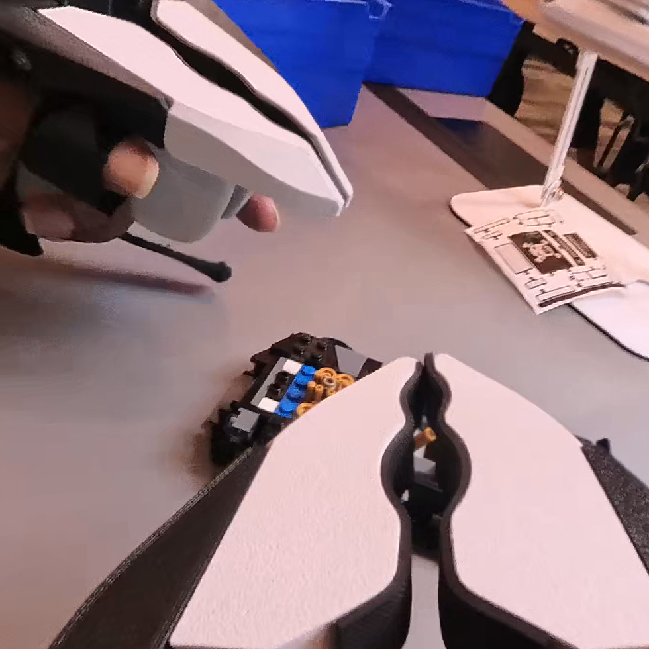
How far from the camera would you say pixel x=30, y=6 is? Round it. -> 18cm.
Find which of pixel x=375, y=573 and pixel x=54, y=562 lies farther from the camera. -> Pixel x=54, y=562.
Ranking pixel x=187, y=3 and pixel x=507, y=108 by distance from the camera, which comes out farther? -> Pixel x=507, y=108.
Roughly how far is pixel x=38, y=395 from pixel x=507, y=108 in the actual scene? Round it. -> 270cm.
depth from camera for pixel x=169, y=210
Round it. -> 21cm.
